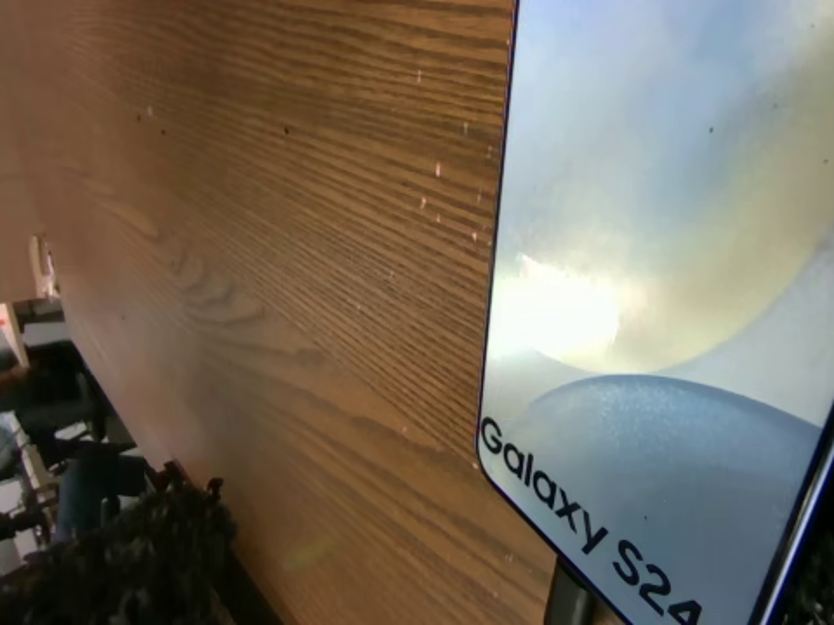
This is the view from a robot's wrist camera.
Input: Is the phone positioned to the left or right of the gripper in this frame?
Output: Right.
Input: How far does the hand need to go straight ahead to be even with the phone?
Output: ~0.009 meters.
